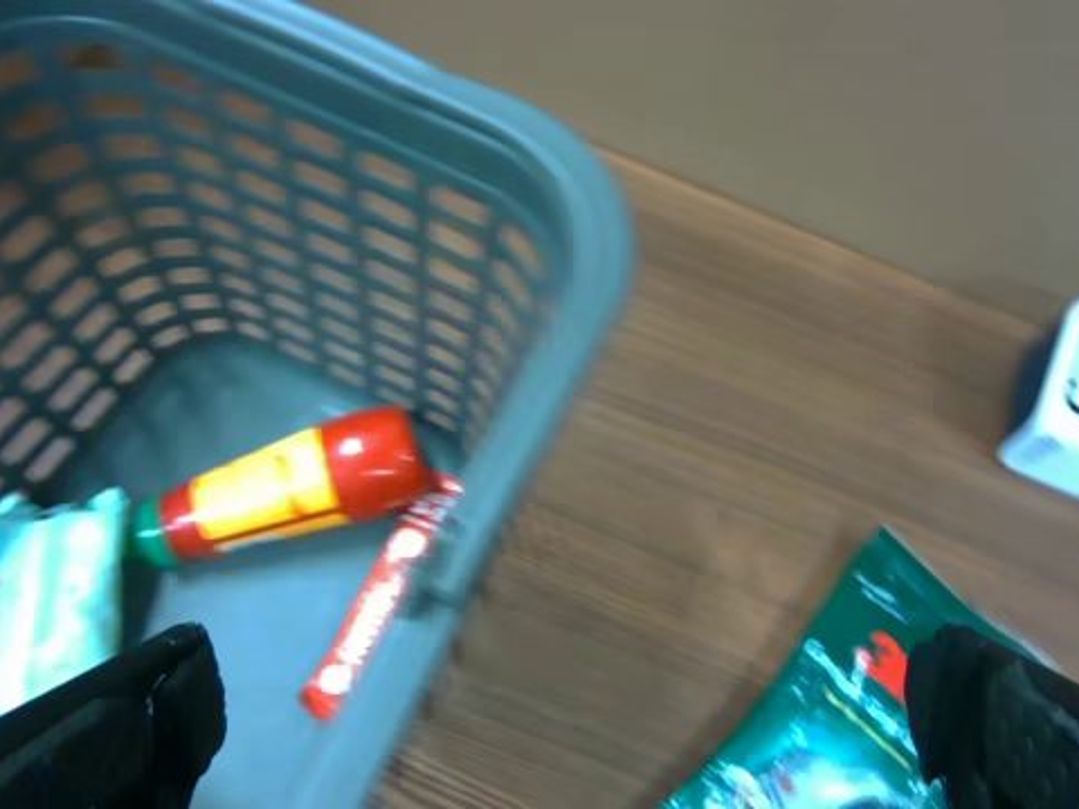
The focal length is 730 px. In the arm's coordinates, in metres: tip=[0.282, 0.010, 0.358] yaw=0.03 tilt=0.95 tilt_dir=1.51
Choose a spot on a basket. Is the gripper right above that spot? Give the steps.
Basket: at (416, 102)
Going straight down, the gripper lands at: (479, 764)
Gap right in the image ≈ -0.048 m
Gap up in the image ≈ 0.213 m
Image right, in the arm's axes = (cos(yaw), sin(yaw)) = (cos(0.03), sin(0.03)) = (1.000, 0.030)
Image up, in the arm's axes = (-sin(yaw), cos(yaw)) = (-0.030, 1.000)
Move = gap right × image right + gap up × image up = -0.048 × (1.000, 0.030) + 0.213 × (-0.030, 1.000) = (-0.054, 0.212) m
New position = tip + move = (0.282, 0.010) + (-0.054, 0.212) = (0.228, 0.222) m
Length of the move = √((-0.054)² + 0.212²) = 0.219 m
Lined up (within 0.02 m)? 0.219 ≥ 0.02, so no
